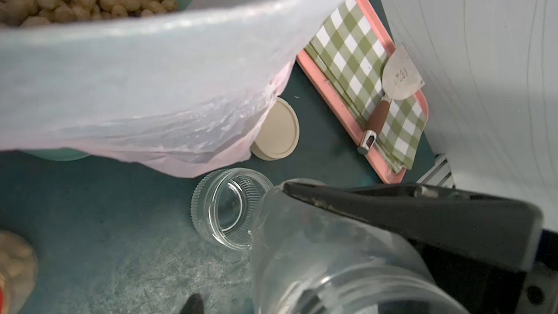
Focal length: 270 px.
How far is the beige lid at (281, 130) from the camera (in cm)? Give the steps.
Actual size: about 8.0 cm
Opposite edges: (266, 160), (293, 109)
Size in pixels = sqrt((293 - 266)^2 + (160 - 109)^2) = 58 px
Distance = focal length * actual size / size in pixels = 270 * 8.0 / 58 = 37.2 cm
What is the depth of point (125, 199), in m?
0.27
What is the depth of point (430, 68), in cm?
55.9
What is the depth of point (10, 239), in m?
0.21
